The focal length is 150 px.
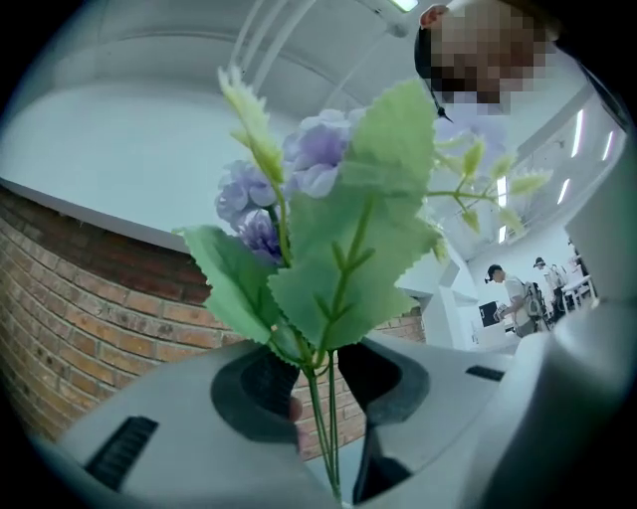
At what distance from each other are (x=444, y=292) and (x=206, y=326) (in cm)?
149.4

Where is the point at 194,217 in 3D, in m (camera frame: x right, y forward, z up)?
(-0.336, 0.331, 0.105)

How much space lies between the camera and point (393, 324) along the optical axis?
78.1 cm

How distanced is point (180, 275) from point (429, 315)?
1.458m

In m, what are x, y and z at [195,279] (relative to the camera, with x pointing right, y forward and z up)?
(-0.375, 0.379, -0.073)

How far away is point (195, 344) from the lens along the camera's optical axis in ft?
1.008

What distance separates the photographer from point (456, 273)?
109.7 centimetres

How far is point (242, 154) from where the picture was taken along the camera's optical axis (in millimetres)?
529

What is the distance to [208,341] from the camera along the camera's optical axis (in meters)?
0.331

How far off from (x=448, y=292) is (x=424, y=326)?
407 millimetres

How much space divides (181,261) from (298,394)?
0.563m

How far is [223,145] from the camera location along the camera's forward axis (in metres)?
0.493

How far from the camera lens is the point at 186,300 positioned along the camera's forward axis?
34.2cm

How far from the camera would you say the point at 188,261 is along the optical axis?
1.266ft
